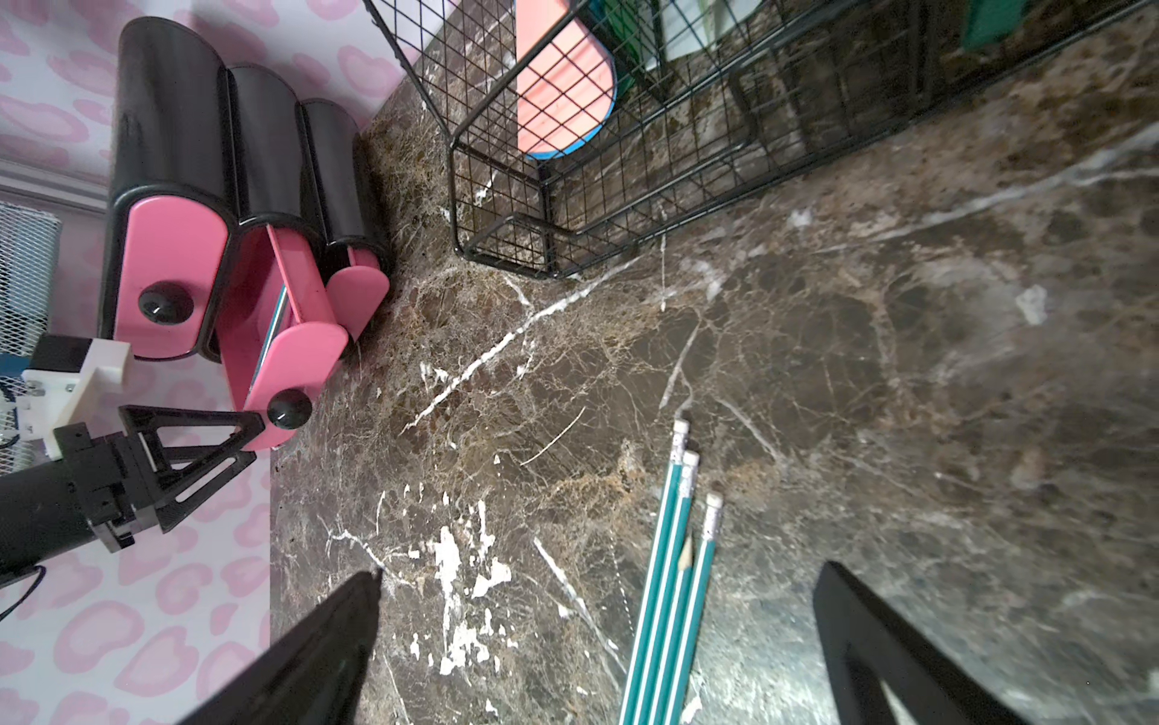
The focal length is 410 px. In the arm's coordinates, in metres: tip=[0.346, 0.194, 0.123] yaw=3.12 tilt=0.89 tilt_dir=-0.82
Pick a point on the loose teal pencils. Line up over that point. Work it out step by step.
Loose teal pencils: pixel (670, 565)
Where the gripper would land: (752, 517)
Offset right in the image ≈ -0.037 m
Offset up in the image ≈ -0.026 m
Image right, in the arm's axes = (cos(yaw), sin(yaw)) = (cos(3.12), sin(3.12)) = (-1.000, 0.022)
Image up, in the arm's axes = (-sin(yaw), cos(yaw)) = (-0.022, -1.000)
Move = offset right × image right + offset up × image up = -0.037 × (-1.000, 0.022) + (-0.026) × (-0.022, -1.000) = (0.038, 0.025) m
Target = tip + move = (0.346, 0.194) + (0.038, 0.025) = (0.384, 0.219) m
Length of the move = √(0.038² + 0.025²) = 0.045 m
Lined up already (within 0.02 m)? 0.045 ≥ 0.02, so no
